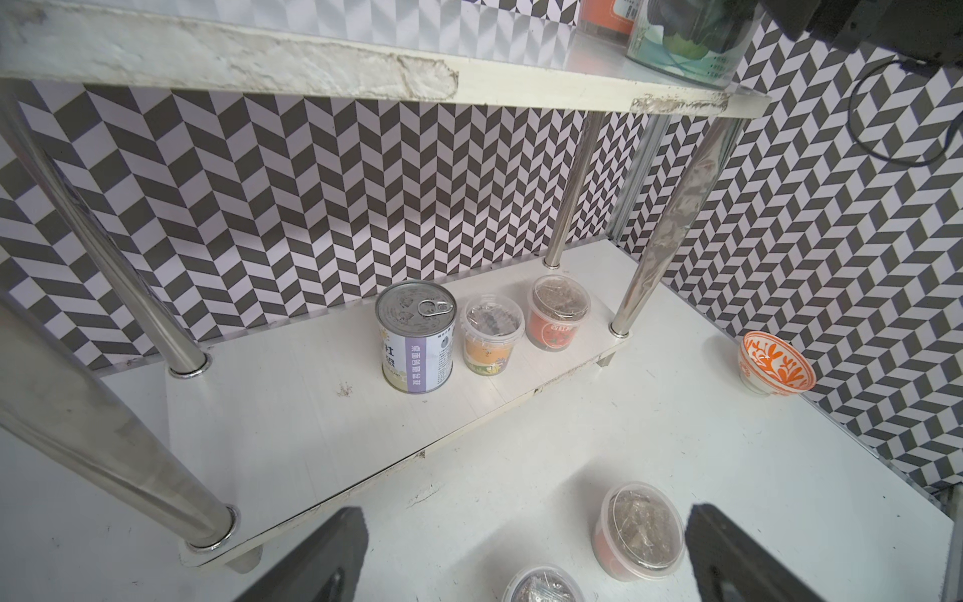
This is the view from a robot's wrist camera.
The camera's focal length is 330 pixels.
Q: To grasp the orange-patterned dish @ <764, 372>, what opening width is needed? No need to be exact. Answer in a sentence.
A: In reality, the orange-patterned dish @ <764, 372> is 12 centimetres wide.
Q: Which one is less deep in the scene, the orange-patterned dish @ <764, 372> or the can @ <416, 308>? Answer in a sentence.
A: For the orange-patterned dish @ <764, 372> versus the can @ <416, 308>, closer to the camera is the can.
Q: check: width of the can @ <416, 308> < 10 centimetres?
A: yes
